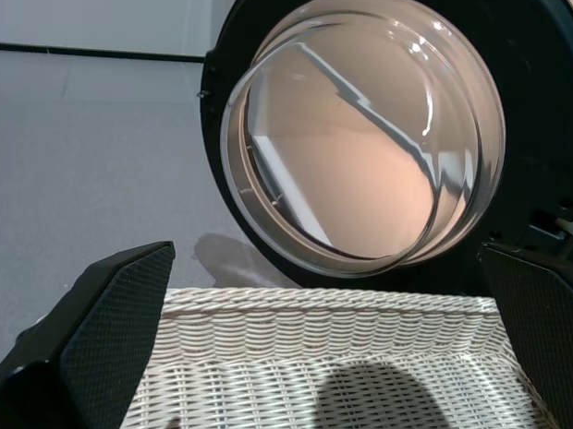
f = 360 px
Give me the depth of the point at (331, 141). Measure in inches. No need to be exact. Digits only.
15
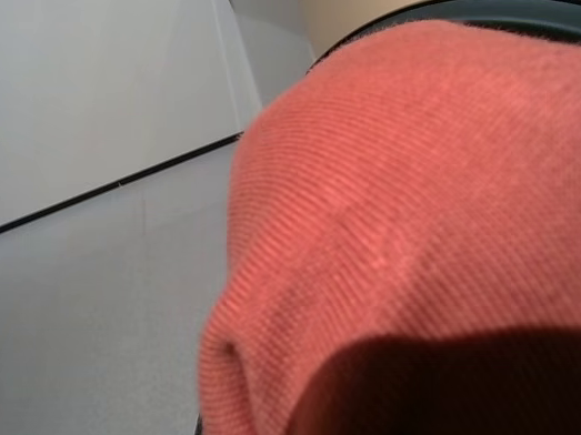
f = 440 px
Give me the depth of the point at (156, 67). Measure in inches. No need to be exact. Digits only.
57
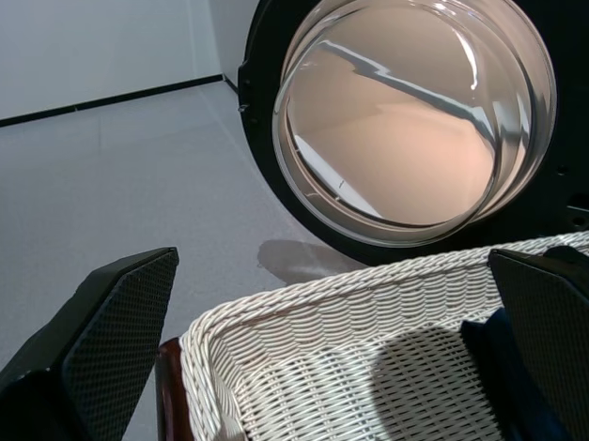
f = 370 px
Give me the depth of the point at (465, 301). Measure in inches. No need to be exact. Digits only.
13
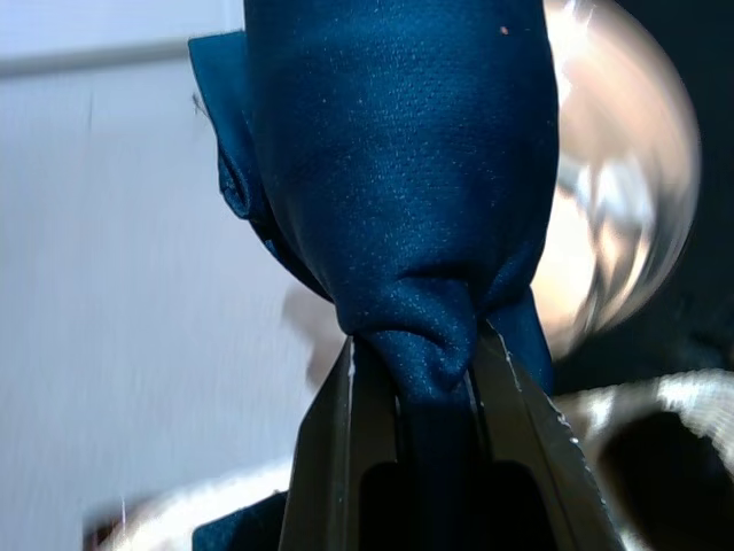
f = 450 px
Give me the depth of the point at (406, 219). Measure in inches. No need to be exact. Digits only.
3
